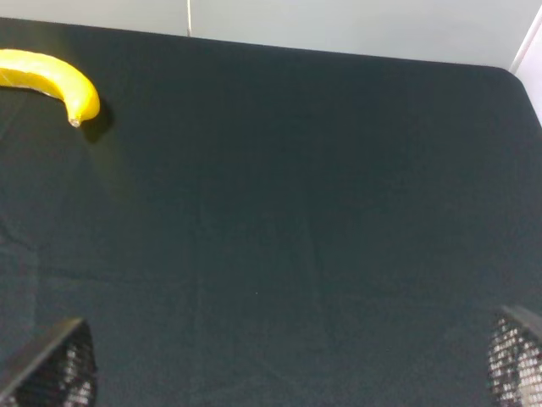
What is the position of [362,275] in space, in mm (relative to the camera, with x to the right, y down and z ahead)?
(72, 57, 416)

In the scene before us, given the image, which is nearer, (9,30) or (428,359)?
(428,359)

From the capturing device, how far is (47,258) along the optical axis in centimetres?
39.5

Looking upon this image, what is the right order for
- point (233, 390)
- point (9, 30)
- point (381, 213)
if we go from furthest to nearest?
point (9, 30)
point (381, 213)
point (233, 390)

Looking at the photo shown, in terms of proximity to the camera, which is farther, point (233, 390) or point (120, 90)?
point (120, 90)

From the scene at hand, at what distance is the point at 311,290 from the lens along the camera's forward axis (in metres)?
0.401

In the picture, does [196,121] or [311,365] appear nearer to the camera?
[311,365]

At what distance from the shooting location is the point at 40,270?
388mm

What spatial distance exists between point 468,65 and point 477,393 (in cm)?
41.9

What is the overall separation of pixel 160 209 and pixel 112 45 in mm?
246

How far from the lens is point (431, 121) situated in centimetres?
55.6

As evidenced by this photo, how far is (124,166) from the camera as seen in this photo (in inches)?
18.27

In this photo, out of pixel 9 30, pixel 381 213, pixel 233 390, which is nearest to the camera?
pixel 233 390

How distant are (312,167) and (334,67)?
0.172 m

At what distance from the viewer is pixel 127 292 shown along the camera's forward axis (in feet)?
1.258

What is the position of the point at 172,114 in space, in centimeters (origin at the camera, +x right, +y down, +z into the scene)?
(-10.1, -9.0, 51.8)

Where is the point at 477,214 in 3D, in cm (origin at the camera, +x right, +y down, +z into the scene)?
(18.6, 0.9, 47.3)

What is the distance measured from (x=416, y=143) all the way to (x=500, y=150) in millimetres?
89

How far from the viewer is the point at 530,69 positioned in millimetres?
622

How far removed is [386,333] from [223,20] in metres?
0.397

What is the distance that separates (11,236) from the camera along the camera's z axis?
404 mm

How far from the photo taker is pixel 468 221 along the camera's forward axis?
46.6cm

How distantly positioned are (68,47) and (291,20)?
0.249 meters
